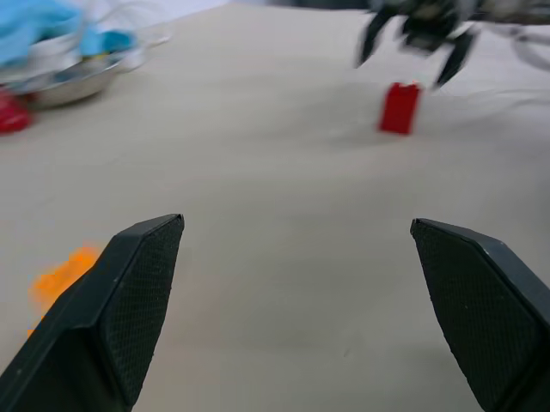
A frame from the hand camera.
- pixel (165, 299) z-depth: 8.5 centimeters
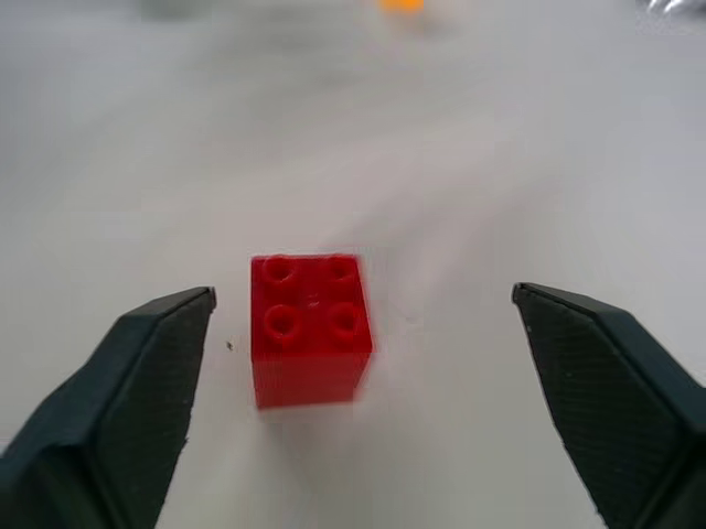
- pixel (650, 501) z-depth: 6.1 centimeters
